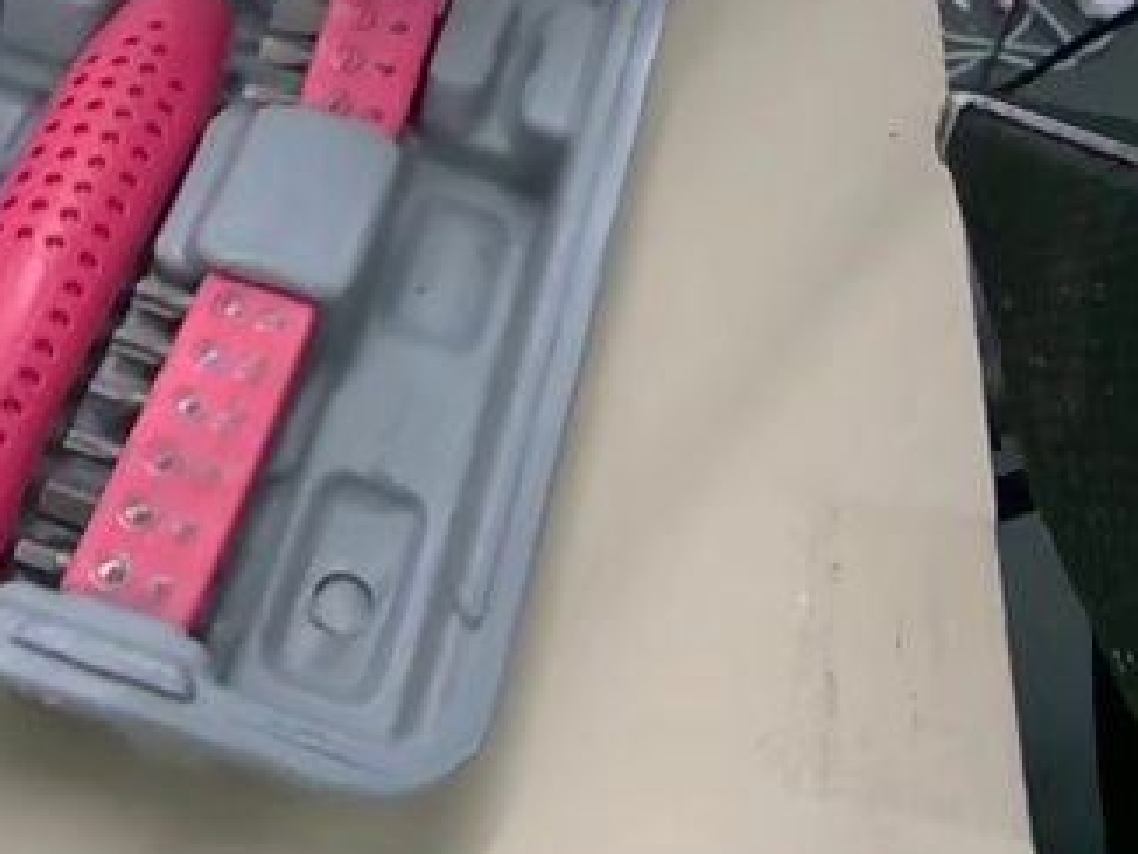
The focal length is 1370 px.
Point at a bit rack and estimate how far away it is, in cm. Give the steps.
Pixel: (183, 442)
Endpoints: (128, 606), (259, 285)
Size in pixels = √((259 - 128)² + (606 - 285)²) = 347 px
True size ≈ 4.4 cm
Distance from the camera = focal length · true size / size in pixels = 1370 · 4.4 / 347 = 17.4 cm
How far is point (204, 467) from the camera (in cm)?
16.8
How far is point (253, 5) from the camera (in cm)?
23.0
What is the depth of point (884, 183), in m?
0.245
